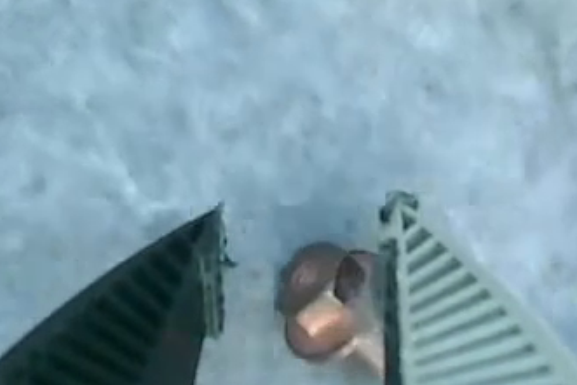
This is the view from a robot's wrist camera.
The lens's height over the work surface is 12.1 cm.
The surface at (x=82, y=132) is 0.0 cm above the work surface.
